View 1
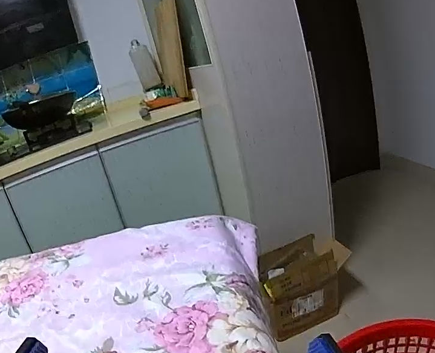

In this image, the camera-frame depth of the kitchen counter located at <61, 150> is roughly 3.9 feet.
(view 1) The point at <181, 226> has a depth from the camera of 2.0 feet.
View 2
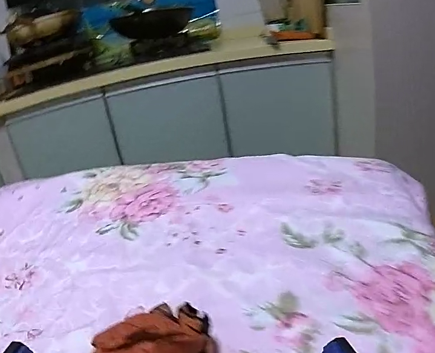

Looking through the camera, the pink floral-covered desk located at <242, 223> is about 1.2 feet away.
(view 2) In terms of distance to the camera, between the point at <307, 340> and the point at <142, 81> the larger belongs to the point at <142, 81>.
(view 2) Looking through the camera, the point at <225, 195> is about 1.4 feet away.
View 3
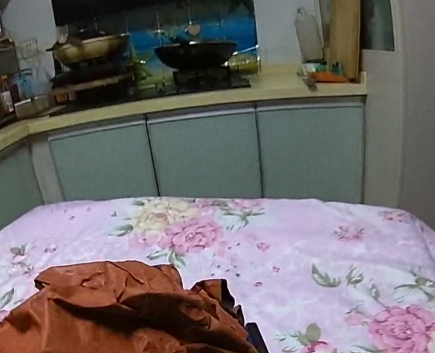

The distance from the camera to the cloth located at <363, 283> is 1.2 feet.
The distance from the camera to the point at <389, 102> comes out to 3.4 feet.
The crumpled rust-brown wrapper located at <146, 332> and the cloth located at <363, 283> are 1.1 feet apart.
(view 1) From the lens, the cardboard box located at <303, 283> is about 3.7 feet away.
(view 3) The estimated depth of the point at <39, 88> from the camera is 5.2 feet.
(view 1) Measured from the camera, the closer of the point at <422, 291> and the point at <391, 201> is the point at <422, 291>.
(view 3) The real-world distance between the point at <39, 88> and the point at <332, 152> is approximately 4.3 feet.
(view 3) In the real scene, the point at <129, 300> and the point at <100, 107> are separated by 4.1 feet, point to point.
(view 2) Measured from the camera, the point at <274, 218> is 1.2 feet away.
